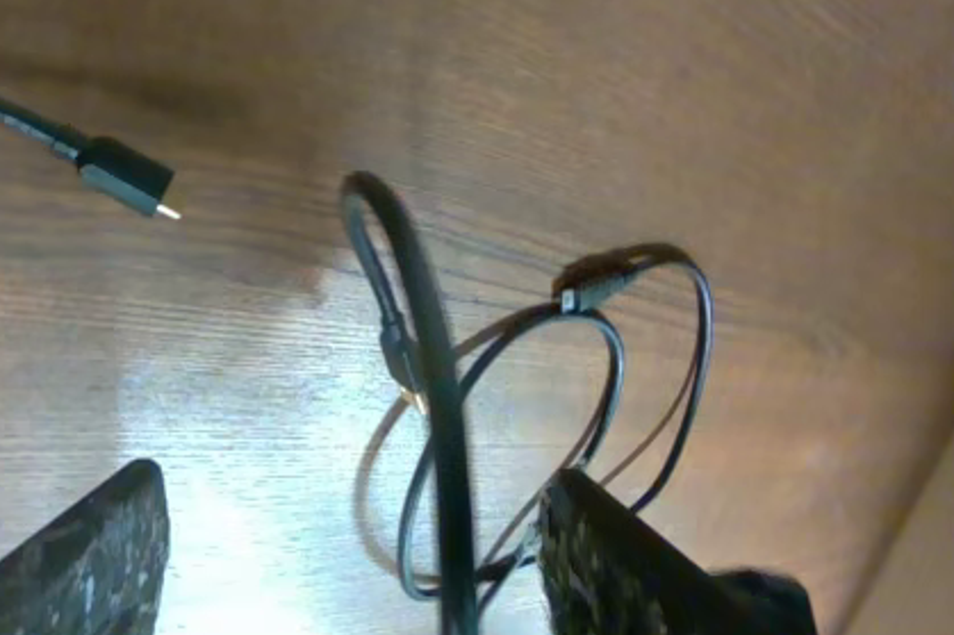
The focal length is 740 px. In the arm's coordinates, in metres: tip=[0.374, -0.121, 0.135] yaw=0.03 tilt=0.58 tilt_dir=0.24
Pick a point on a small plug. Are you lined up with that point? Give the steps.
Small plug: pixel (124, 174)
Spot straight below the gripper: (95, 213)
Offset right in the picture ≈ 0.005 m
Offset up in the picture ≈ 0.014 m
Picture right, in the arm's axes = (cos(yaw), sin(yaw)) = (cos(0.03), sin(0.03)) = (1.000, 0.030)
Picture up, in the arm's axes = (-sin(yaw), cos(yaw)) = (-0.030, 1.000)
Move = offset right × picture right + offset up × picture up = 0.005 × (1.000, 0.030) + 0.014 × (-0.030, 1.000) = (0.005, 0.014) m
Target = tip + move = (0.374, -0.121) + (0.005, 0.014) = (0.379, -0.107) m
Length of the move = √(0.005² + 0.014²) = 0.015 m
Lined up (within 0.02 m)? 0.015 < 0.02, so yes
